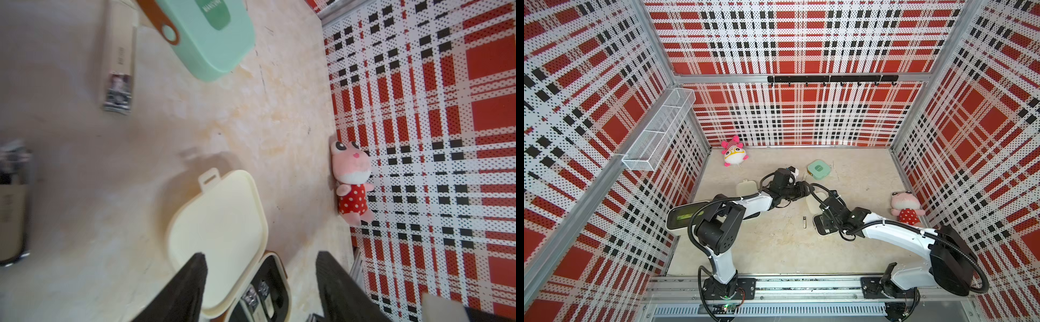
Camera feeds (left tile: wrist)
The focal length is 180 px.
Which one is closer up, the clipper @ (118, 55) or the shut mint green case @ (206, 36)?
The clipper.

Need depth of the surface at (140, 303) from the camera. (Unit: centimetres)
13.2 centimetres.

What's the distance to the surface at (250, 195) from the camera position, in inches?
9.1 inches.

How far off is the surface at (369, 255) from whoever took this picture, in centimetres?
61.6 centimetres.

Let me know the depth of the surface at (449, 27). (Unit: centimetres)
43.5 centimetres.

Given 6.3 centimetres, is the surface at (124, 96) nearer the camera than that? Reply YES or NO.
NO.

